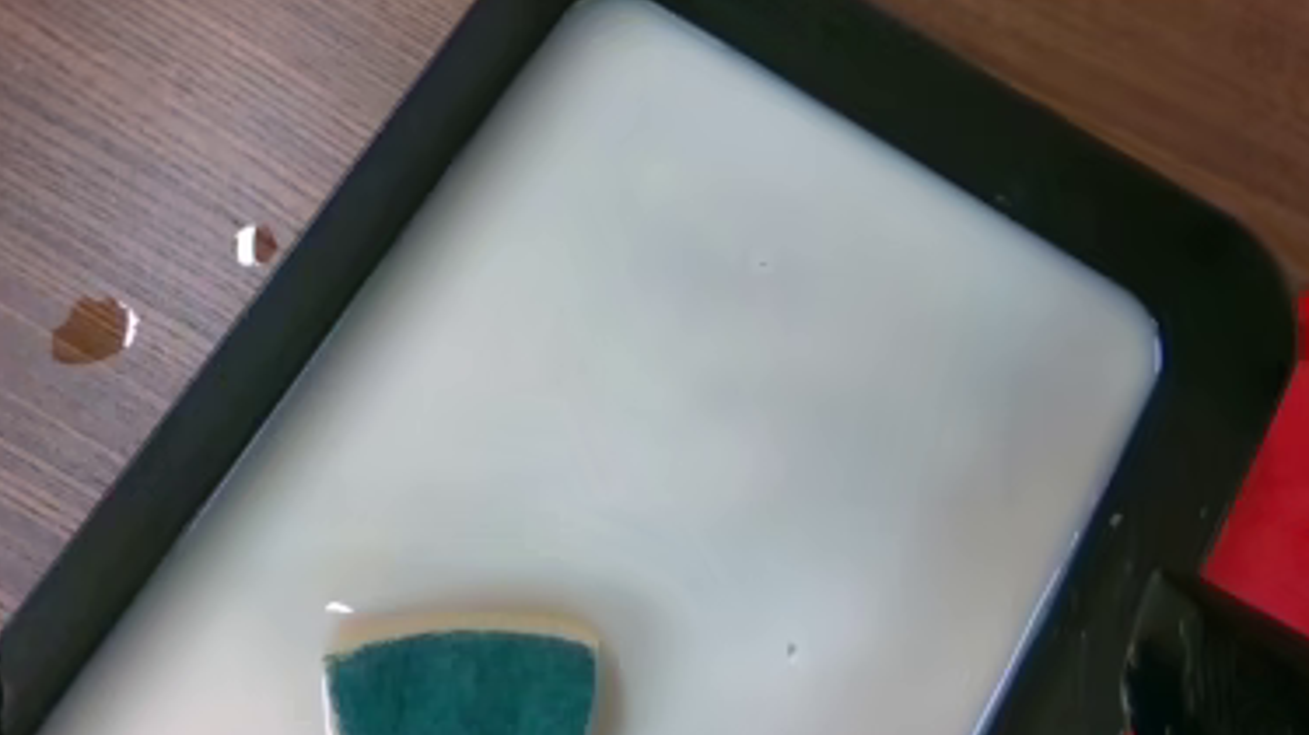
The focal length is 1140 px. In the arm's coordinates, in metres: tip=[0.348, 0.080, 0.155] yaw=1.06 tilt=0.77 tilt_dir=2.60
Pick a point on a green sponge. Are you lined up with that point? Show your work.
Green sponge: pixel (467, 733)
Spot straight below the gripper: (533, 617)
Error right in the picture: about -0.014 m
Error up in the picture: about -0.024 m
Picture right, in the arm's axes = (cos(yaw), sin(yaw)) = (cos(1.06), sin(1.06)) = (0.489, 0.872)
Picture up, in the arm's axes = (-sin(yaw), cos(yaw)) = (-0.872, 0.489)
Move = error right * picture right + error up * picture up = -0.014 * (0.489, 0.872) + (-0.024) * (-0.872, 0.489) = (0.014, -0.024) m
New position = tip + move = (0.348, 0.080) + (0.014, -0.024) = (0.362, 0.056) m
Length of the move = sqrt(0.014^2 + (-0.024)^2) = 0.028 m
Lined up (within 0.02 m)? 0.028 >= 0.02, so no
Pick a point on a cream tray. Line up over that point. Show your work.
Cream tray: pixel (845, 8)
Spot straight below the gripper: (533, 617)
Error right in the picture: about 0.067 m
Error up in the picture: about 0.130 m
Picture right, in the arm's axes = (cos(yaw), sin(yaw)) = (cos(1.06), sin(1.06)) = (0.489, 0.872)
Picture up, in the arm's axes = (-sin(yaw), cos(yaw)) = (-0.872, 0.489)
Move = error right * picture right + error up * picture up = 0.067 * (0.489, 0.872) + 0.130 * (-0.872, 0.489) = (-0.081, 0.122) m
New position = tip + move = (0.348, 0.080) + (-0.081, 0.122) = (0.267, 0.202) m
Length of the move = sqrt((-0.081)^2 + 0.122^2) = 0.146 m
Lined up before the move (within 0.02 m)? 0.146 >= 0.02, so no
